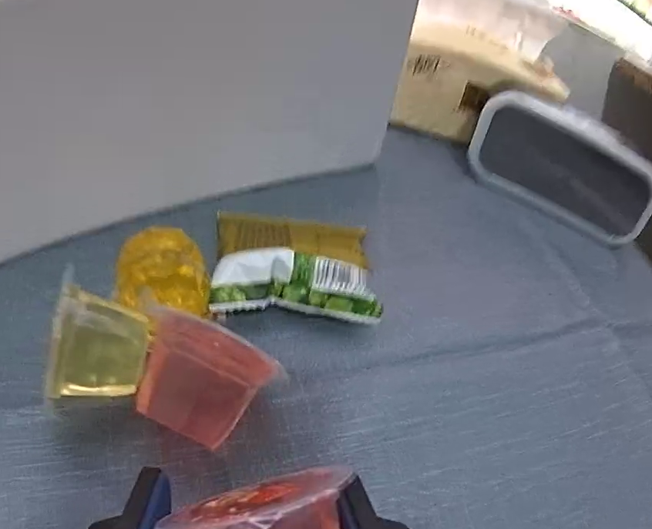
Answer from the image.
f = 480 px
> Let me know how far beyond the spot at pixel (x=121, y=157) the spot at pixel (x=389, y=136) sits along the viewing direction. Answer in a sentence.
With the spot at pixel (x=121, y=157) set to zero depth, the spot at pixel (x=389, y=136) sits at 148 millimetres.
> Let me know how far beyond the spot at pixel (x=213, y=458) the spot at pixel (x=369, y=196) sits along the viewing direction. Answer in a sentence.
With the spot at pixel (x=213, y=458) set to zero depth, the spot at pixel (x=369, y=196) sits at 132 millimetres.
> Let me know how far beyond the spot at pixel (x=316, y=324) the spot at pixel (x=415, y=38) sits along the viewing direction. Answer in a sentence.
With the spot at pixel (x=316, y=324) set to zero depth, the spot at pixel (x=415, y=38) sits at 118 millimetres.
